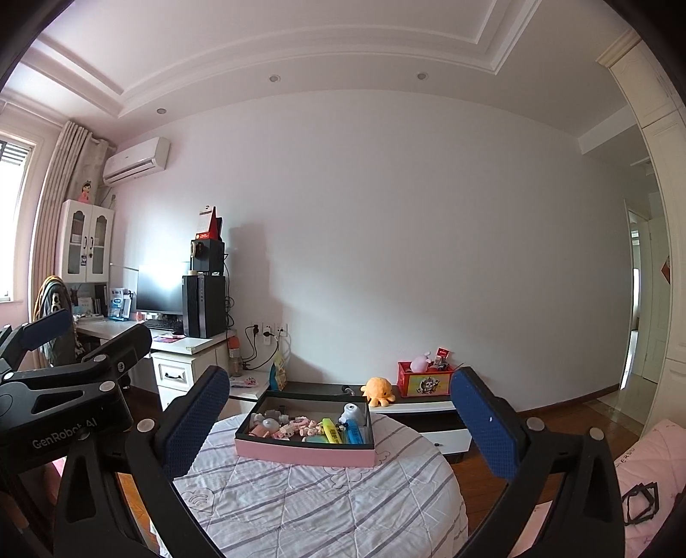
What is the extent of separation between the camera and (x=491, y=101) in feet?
4.786

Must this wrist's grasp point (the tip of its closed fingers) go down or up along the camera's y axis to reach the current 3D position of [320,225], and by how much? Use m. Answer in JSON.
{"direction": "up", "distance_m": 0.481}

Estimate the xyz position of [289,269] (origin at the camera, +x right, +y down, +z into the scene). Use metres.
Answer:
(-0.310, -0.159, 1.683)

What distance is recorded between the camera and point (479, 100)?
58.95 inches

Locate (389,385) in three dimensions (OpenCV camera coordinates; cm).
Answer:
(29.4, 51.2, 141.1)

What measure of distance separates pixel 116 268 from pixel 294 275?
176.1 cm

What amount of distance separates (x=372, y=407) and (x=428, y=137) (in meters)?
1.843

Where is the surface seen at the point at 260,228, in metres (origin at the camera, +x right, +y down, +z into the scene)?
(-0.522, -0.437, 1.691)

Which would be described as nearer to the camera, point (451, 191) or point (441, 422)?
point (441, 422)

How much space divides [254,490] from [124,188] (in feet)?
9.080

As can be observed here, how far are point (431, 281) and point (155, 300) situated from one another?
1930 mm

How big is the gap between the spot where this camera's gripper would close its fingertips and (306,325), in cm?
157.4

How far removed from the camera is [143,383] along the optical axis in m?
1.824

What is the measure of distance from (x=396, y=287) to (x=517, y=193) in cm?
124.8

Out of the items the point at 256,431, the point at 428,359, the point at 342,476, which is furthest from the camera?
the point at 428,359

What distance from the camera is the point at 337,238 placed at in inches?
65.56

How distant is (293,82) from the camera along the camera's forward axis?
1514 millimetres

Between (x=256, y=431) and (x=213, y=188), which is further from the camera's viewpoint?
(x=213, y=188)

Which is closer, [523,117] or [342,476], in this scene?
[342,476]

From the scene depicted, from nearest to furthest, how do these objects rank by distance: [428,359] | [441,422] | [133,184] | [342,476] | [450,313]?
[342,476] < [441,422] < [428,359] < [450,313] < [133,184]

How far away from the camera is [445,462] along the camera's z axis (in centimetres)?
42.9

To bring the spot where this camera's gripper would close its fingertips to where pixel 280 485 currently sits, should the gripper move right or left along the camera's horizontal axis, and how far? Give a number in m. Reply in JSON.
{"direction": "left", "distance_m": 0.102}

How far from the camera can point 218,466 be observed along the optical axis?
0.393 meters

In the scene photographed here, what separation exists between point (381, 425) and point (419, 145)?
70.51 inches

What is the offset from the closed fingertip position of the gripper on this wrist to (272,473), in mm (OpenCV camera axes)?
(-124, 300, 274)

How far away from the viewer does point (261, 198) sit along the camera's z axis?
1690mm

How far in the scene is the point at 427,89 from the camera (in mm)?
1516
